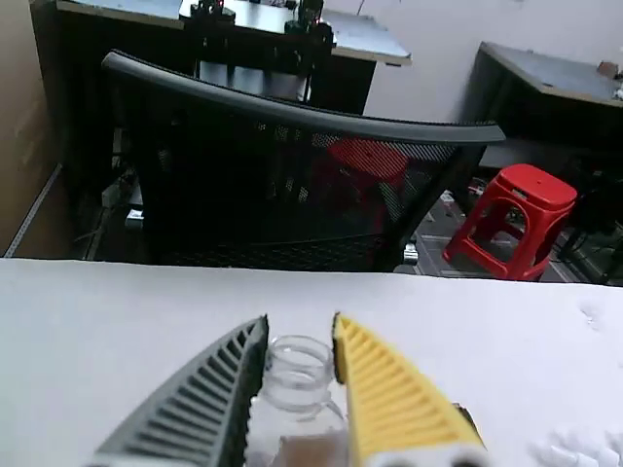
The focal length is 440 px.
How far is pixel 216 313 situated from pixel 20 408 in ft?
0.629

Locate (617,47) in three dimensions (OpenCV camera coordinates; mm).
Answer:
(1675, -1031, 2398)

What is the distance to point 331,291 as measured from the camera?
550 mm

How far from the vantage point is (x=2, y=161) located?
117.5cm

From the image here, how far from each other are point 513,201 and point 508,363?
1500 millimetres

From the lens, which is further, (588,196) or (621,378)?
(588,196)

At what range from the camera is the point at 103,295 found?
0.479 m

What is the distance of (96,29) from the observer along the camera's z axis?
1.659 metres

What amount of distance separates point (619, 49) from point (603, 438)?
105.99 inches

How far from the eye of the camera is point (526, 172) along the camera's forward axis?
6.442 feet

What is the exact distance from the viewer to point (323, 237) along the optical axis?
2.422 ft

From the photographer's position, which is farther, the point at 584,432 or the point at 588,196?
the point at 588,196

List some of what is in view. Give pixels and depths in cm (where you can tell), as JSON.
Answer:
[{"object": "upright bottle", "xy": [294, 375]}, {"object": "red stool", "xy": [515, 209], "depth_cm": 193.3}, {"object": "black mesh chair", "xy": [292, 186]}]

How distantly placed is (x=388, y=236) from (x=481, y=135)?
0.287 meters

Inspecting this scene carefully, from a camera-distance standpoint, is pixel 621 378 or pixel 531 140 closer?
pixel 621 378

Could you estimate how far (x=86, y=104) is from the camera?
1860 millimetres

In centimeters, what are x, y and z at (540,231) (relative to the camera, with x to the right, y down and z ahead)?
(93.6, -1.5, 181.0)

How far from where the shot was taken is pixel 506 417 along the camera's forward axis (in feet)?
1.490
